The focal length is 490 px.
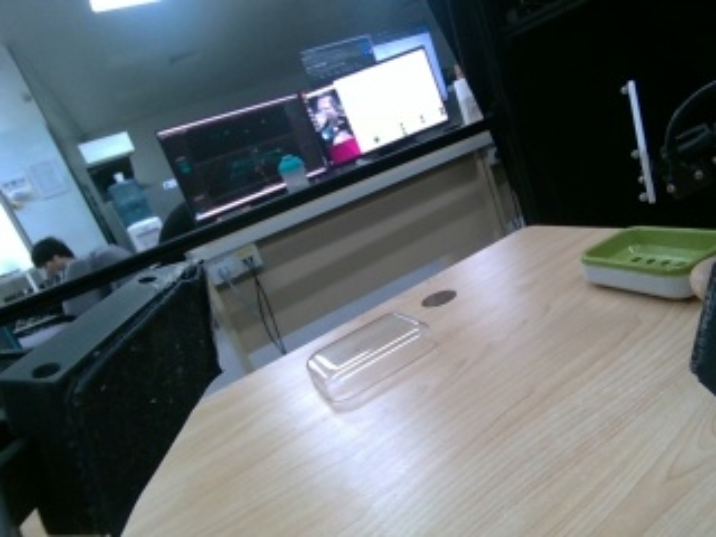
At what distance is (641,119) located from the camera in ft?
1.108

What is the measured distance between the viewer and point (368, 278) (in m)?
1.534

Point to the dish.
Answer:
[656,253]

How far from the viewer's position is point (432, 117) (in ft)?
6.141

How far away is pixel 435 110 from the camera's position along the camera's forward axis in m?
1.873

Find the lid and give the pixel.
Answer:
[368, 354]

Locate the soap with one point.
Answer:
[705,276]

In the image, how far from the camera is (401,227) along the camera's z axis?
153.7cm

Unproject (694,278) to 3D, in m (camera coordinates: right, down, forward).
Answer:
(0.298, 0.009, 0.402)

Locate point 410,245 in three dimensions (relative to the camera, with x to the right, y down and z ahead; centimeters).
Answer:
(17.3, -7.6, 155.4)

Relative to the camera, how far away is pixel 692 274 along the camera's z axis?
15.92 inches

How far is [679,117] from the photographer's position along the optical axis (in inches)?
11.41

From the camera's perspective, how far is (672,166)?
30.3cm
